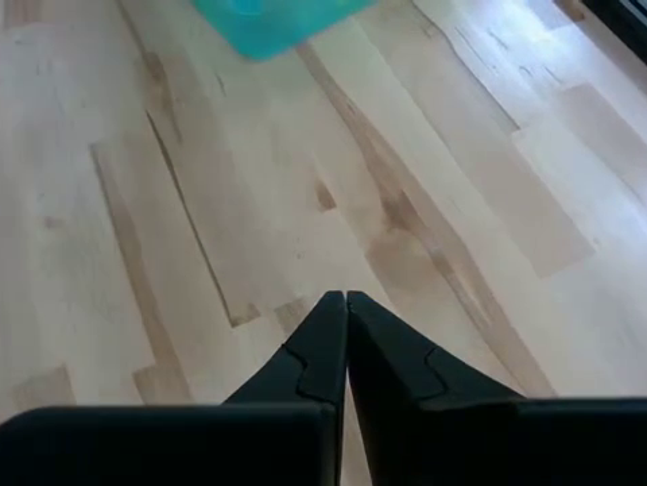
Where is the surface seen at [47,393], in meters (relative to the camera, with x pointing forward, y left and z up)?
(0.223, 0.143, -0.078)

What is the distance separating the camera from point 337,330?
84mm

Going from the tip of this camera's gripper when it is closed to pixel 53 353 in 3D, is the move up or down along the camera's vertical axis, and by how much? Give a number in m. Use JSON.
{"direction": "down", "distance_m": 0.041}

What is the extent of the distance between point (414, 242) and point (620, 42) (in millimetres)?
250

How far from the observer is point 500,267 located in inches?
10.48

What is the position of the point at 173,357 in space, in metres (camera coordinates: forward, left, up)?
(0.235, 0.081, -0.061)

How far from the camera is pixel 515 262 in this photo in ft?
0.880

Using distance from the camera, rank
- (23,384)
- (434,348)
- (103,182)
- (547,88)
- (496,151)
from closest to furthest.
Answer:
(434,348), (23,384), (103,182), (496,151), (547,88)

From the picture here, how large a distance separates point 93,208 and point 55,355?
0.089 metres

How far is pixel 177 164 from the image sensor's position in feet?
0.931

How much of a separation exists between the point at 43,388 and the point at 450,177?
0.266 m

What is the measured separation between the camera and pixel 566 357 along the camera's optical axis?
0.246 metres

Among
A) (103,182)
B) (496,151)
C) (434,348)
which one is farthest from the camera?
(496,151)

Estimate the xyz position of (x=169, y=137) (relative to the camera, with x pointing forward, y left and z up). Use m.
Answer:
(0.292, 0.103, 0.071)

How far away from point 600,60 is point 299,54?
230mm

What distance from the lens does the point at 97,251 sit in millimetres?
256

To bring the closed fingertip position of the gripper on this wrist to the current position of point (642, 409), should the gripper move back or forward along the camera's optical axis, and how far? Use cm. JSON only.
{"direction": "back", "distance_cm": 7.3}

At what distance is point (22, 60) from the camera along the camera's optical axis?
1.026ft

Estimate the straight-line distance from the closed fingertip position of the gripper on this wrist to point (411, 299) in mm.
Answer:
153

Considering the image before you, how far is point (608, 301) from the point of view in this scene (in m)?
0.261

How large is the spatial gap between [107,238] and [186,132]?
0.286 feet

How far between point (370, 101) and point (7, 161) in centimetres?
24.5

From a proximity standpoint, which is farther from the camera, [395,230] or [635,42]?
[635,42]

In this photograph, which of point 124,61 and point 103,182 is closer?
point 103,182

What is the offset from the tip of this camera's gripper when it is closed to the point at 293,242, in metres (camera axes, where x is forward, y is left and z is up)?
(0.156, 0.026, 0.018)

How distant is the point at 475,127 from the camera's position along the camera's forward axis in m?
0.308
